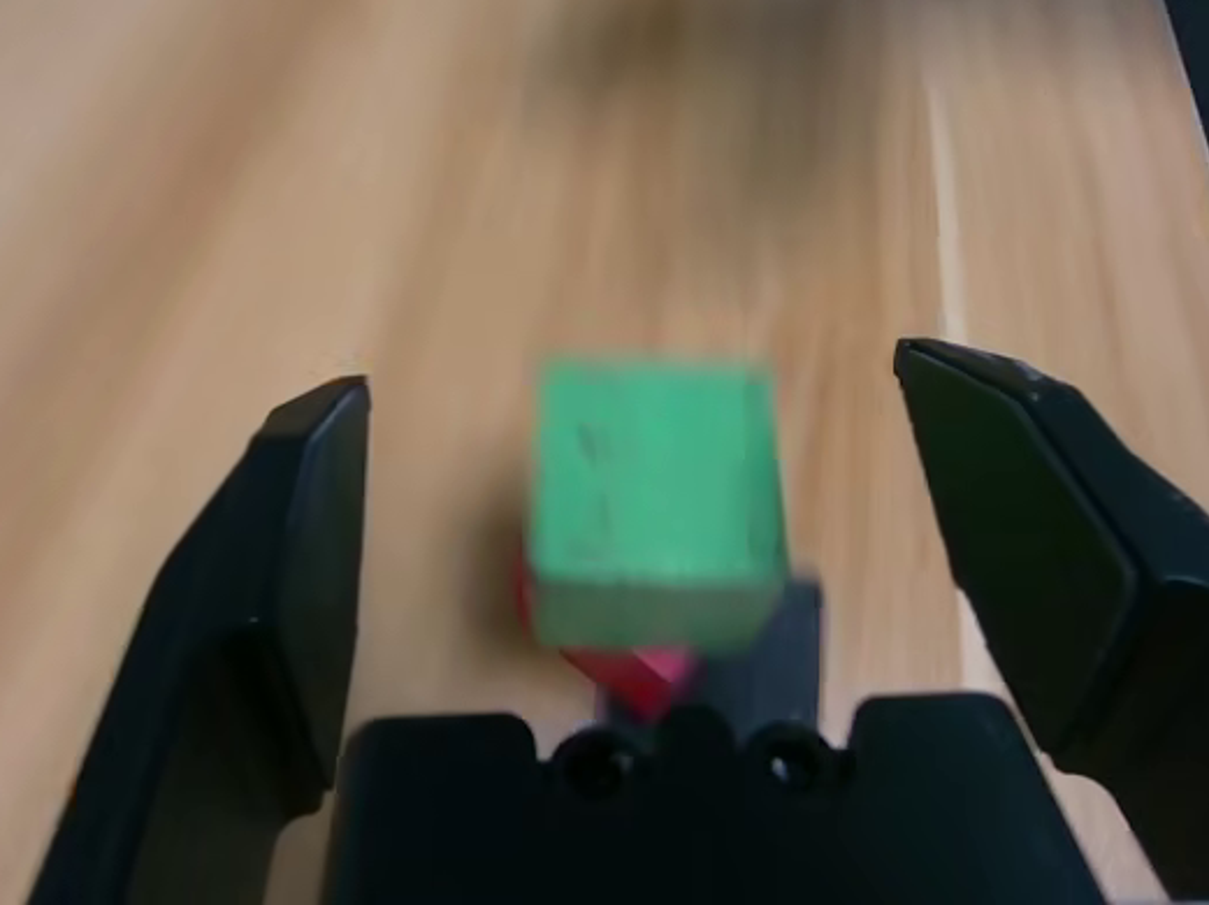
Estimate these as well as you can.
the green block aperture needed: 4 centimeters
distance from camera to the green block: 16 centimeters
